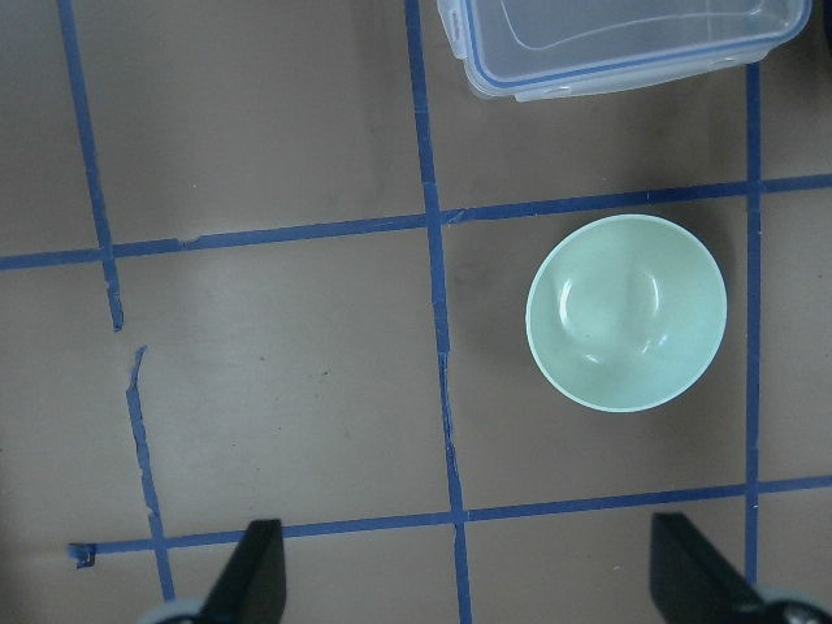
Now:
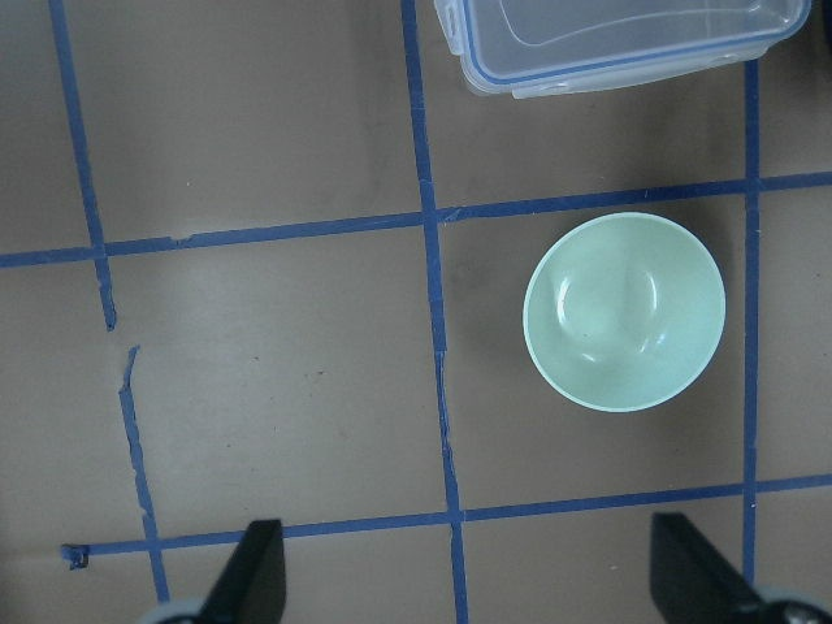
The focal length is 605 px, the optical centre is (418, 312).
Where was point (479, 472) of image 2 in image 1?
[482, 472]
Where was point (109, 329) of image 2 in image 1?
[116, 330]
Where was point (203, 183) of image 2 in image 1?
[209, 186]
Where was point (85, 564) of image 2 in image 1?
[91, 563]
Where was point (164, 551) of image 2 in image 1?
[170, 550]
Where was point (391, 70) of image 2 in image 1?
[396, 74]
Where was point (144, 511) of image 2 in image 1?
[151, 510]
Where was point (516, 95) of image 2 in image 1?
[519, 98]
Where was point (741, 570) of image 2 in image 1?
[743, 570]
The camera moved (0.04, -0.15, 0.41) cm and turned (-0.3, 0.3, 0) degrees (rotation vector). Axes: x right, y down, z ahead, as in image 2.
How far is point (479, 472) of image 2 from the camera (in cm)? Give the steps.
Same point in image 1: (482, 472)
Lens distortion: small
With the camera's turn undone = (482, 472) rotated by (0.3, -0.3, 0) degrees = (479, 469)
Parallax in y = 469 - 472 = -3 px, too small to triangulate
Depth: about 48.4 cm
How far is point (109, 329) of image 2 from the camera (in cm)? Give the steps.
Same point in image 1: (116, 330)
Lens distortion: small
With the camera's turn undone = (116, 330) rotated by (0.3, -0.3, 0) degrees = (112, 327)
Parallax in x = 112 - 109 = 3 px, too small to triangulate
Depth: about 45.9 cm
